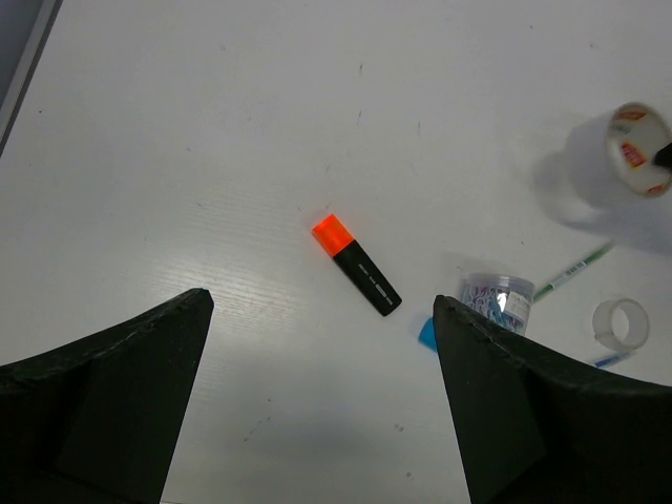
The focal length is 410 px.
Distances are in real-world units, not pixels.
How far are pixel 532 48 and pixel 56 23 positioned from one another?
0.501m

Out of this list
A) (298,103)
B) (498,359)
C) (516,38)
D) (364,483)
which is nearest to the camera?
(498,359)

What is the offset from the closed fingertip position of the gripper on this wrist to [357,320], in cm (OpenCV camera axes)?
(2.6, 4.2, 22.6)

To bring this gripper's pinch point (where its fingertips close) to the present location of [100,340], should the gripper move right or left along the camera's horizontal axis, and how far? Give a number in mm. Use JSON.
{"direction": "left", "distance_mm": 49}

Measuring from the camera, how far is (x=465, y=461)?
0.367ft

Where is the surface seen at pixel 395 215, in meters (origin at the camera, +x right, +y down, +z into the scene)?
(0.058, -0.039, 0.403)

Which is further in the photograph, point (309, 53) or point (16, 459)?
point (309, 53)

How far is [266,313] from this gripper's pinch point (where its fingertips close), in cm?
22.4

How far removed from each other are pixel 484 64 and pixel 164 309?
46.2 centimetres

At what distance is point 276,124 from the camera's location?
40.0 centimetres

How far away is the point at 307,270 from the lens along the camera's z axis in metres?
0.377

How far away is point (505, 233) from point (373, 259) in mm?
144

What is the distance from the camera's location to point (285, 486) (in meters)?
0.338

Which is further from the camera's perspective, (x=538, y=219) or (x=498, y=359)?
(x=538, y=219)

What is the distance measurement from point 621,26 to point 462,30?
0.217 metres

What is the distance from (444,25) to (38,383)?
511mm

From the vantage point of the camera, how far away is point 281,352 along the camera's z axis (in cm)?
35.9

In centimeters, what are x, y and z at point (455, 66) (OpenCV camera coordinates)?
(13.1, -20.8, 45.0)

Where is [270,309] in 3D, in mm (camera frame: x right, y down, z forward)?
(-58, 47, 365)

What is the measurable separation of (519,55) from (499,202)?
0.605 feet

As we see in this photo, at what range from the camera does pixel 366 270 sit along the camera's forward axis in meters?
0.372

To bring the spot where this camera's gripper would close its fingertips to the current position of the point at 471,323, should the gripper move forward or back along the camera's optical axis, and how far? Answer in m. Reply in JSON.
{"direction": "back", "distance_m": 0.040}

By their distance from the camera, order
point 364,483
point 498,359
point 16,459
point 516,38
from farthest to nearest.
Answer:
point 516,38, point 364,483, point 498,359, point 16,459

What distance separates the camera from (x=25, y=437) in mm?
63

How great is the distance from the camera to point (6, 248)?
1.109 ft

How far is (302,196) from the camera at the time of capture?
1.280ft

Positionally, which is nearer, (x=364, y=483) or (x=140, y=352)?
(x=140, y=352)
